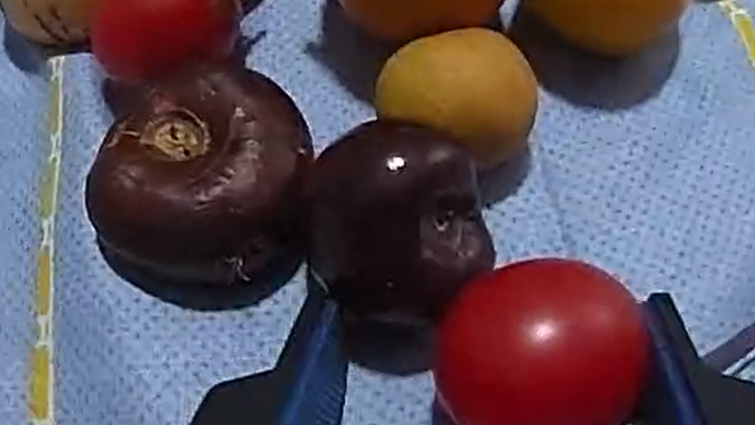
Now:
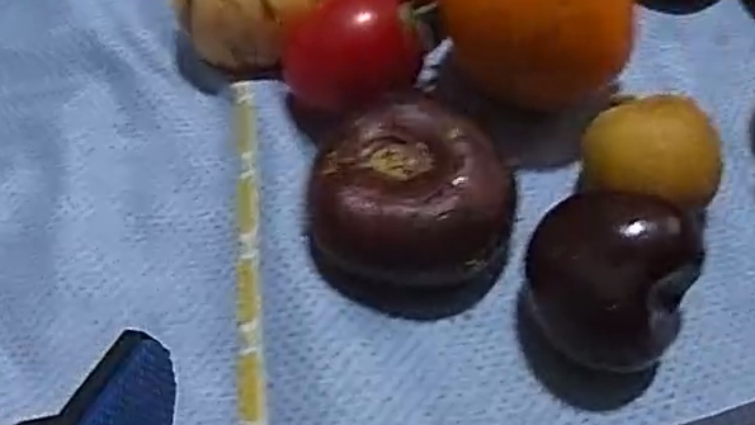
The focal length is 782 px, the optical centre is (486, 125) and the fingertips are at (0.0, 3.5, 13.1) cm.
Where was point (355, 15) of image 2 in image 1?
out of view
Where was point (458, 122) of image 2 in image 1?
[248, 98]
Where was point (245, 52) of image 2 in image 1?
[55, 27]
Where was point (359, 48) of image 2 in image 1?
[160, 17]
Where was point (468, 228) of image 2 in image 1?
[237, 211]
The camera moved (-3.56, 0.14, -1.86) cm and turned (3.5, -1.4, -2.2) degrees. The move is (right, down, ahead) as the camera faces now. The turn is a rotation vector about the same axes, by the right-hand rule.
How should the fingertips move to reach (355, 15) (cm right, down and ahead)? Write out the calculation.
Same point in image 1: out of view, so can't triangulate
Depth ≈ 16.4 cm
Right of the camera = (x - centre x) × depth / focal length = (355 - 486) × 16.4 / 782 = -2.7 cm
Down from the camera = (y - centre y) × depth / focal length = (15 - 125) × 16.4 / 782 = -2.3 cm
From the fingertips = (right, down, depth) - fingertips = (-2.7, -2.3, 16.4) - (0.0, 3.5, 13.1) = (-2.7, -5.8, 3.3) cm
Between the fingers? no
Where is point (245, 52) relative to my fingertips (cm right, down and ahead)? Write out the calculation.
Same point in image 1: (55, 27)
Lens distortion: too large to triangulate
Depth ≈ 17.7 cm
Right of the camera ≈ -5.7 cm
Down from the camera ≈ -1.7 cm
From the fingertips = (right, down, depth) - fingertips = (-5.7, -1.7, 17.7) - (0.0, 3.5, 13.1) = (-5.7, -5.2, 4.6) cm
Between the fingers? no
